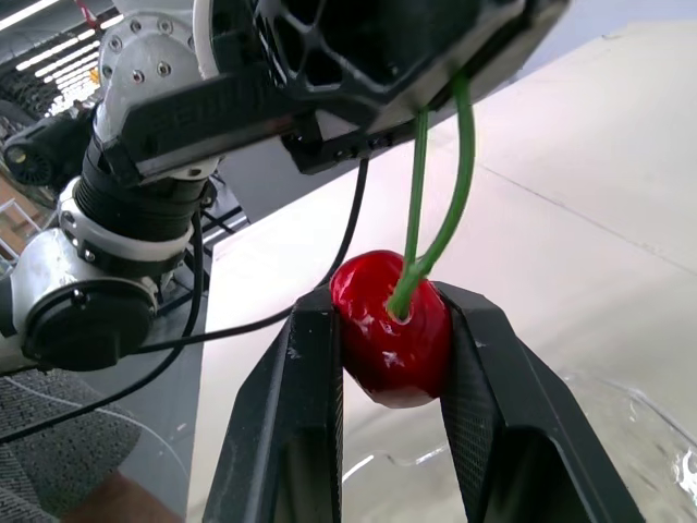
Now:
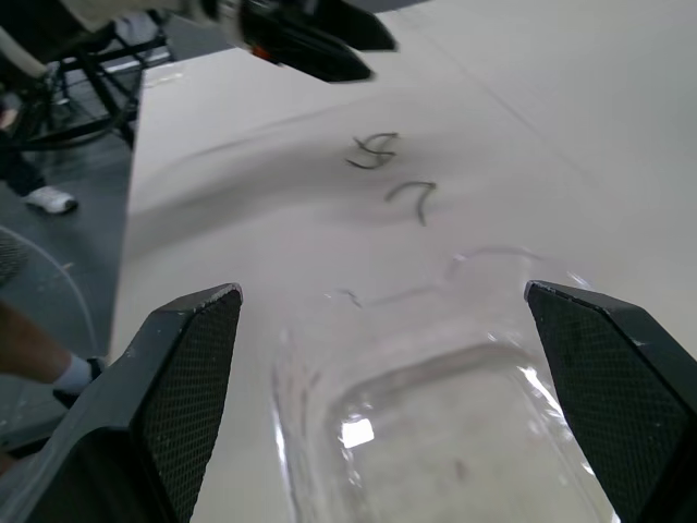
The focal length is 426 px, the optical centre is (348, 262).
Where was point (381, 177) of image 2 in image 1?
hidden
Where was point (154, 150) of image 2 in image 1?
[221, 319]
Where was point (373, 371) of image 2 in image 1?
out of view
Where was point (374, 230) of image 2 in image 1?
hidden
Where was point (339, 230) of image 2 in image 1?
hidden
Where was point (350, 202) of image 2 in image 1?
hidden
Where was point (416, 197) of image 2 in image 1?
hidden
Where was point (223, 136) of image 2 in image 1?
[278, 292]
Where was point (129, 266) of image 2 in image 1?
[200, 443]
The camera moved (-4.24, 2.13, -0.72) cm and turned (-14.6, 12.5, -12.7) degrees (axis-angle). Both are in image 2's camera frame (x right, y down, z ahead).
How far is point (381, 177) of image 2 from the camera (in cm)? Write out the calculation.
In image 1: hidden, so can't triangulate
Depth ≈ 38.4 cm
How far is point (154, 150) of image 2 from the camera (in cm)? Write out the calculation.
In image 1: (221, 319)
Lens distortion: small
With the camera's turn undone = (221, 319) rotated by (14.6, -12.5, 12.7) degrees = (112, 167)
Shift in x = 112 - 154 = -42 px
Pixels from centre = 112 - 348 = -236 px
Depth = (focal length * move right - pixels from centre * move ahead) / shift = (426 * (-4.24) - (-236) * (-0.72)) / (-42) = (-1806.24 - 169.92) / (-42) = -1976.16 / (-42) = 47.1 cm
